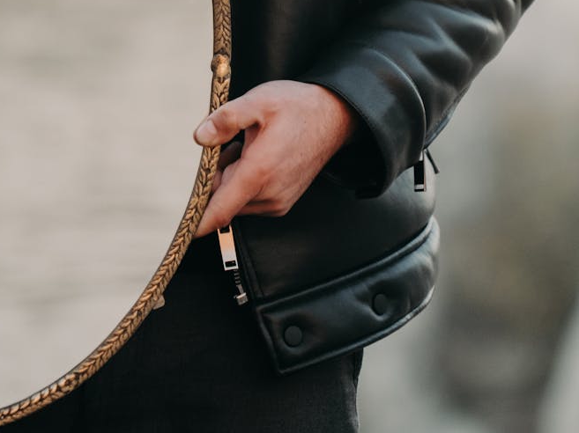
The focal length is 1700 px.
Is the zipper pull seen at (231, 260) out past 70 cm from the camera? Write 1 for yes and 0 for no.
1
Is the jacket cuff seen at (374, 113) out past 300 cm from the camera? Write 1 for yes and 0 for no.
0
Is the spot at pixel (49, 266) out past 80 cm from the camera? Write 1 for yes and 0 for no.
1
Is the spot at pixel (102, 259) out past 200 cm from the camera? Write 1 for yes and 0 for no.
0
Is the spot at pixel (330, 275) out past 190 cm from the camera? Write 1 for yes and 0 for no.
0
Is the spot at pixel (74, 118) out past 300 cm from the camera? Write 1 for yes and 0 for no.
0
